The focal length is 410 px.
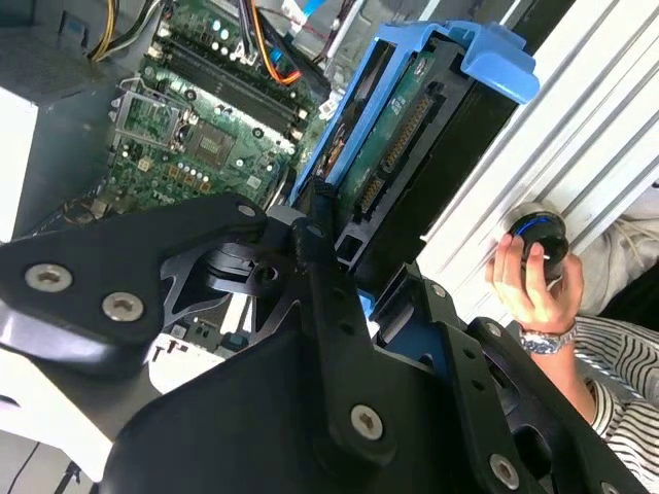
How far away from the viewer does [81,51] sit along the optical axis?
0.382 m

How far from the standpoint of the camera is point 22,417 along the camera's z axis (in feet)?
0.222

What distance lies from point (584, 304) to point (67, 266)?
2.882 ft

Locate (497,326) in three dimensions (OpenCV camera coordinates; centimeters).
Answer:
(5.1, 2.4, 12.1)

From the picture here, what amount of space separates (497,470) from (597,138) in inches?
18.72

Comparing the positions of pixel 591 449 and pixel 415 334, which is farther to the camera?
pixel 415 334

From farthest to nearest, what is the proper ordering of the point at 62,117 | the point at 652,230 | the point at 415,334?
1. the point at 652,230
2. the point at 62,117
3. the point at 415,334

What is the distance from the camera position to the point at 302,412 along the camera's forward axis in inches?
2.67

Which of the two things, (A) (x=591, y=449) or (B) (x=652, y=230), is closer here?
(A) (x=591, y=449)

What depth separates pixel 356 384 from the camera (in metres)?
0.069

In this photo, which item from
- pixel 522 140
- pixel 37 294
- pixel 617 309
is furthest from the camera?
pixel 617 309

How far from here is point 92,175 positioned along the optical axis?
0.431 metres

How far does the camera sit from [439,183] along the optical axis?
0.409 ft

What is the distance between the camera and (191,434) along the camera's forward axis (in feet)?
0.186

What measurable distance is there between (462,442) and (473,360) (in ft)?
0.080

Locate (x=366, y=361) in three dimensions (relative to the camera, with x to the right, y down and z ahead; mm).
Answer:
(7, 22, 75)

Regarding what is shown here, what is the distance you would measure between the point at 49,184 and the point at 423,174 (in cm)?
34.9

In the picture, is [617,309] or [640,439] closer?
[640,439]

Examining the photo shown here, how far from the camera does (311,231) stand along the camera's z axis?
11.9 centimetres

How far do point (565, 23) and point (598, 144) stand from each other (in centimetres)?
13.4

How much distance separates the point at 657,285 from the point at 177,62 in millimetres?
877

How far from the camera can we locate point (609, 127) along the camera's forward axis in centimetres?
42.7

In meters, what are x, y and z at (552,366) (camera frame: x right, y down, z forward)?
(0.312, 0.169, 0.562)
